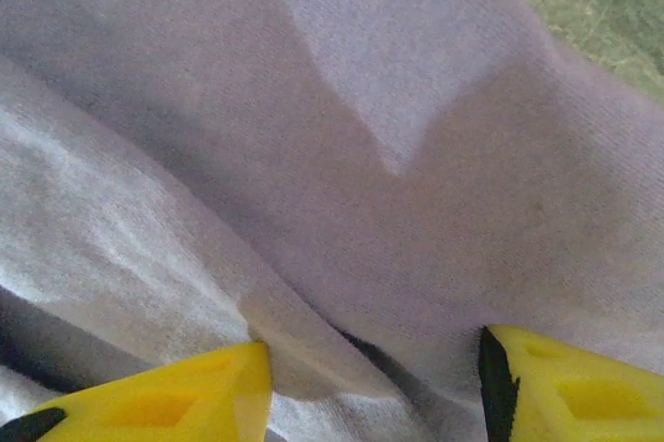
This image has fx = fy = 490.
how far to the lilac garment at (277, 119) from the fingertips
Report lengths in cm. Return JSON. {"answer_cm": 4.8}
